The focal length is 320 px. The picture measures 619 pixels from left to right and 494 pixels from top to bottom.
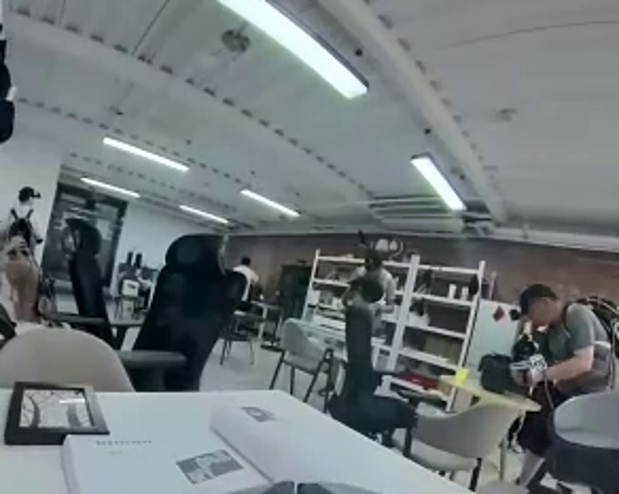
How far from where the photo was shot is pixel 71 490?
170mm

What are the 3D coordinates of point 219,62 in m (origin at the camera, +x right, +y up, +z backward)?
(-0.768, 1.684, -2.749)

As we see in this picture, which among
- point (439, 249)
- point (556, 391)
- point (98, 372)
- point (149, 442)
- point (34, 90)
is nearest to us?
point (149, 442)

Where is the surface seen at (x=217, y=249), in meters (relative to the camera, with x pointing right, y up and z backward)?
(-0.332, -0.001, -1.141)

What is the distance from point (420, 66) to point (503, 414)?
95.43 inches

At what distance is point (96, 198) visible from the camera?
4.71 m

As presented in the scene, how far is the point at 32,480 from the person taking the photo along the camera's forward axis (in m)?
0.17

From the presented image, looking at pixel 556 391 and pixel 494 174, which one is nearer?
pixel 556 391

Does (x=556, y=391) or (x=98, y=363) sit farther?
(x=556, y=391)

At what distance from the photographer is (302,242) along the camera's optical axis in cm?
553.4

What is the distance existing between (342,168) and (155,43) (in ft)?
8.83

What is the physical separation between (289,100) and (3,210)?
14.758 feet

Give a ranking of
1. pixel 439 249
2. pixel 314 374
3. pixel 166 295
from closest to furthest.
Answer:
pixel 166 295, pixel 314 374, pixel 439 249

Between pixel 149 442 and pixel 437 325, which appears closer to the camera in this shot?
pixel 149 442

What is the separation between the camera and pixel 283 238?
5.69 m

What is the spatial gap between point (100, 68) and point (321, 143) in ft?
8.27

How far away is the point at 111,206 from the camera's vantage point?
4.85 metres

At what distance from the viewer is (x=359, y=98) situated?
291.6 centimetres

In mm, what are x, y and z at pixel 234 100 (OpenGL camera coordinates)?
(-767, 1574, -3342)

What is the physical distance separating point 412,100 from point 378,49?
586mm

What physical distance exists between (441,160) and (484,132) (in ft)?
2.21

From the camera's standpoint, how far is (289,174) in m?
4.85

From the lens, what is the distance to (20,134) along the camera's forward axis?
3847 millimetres
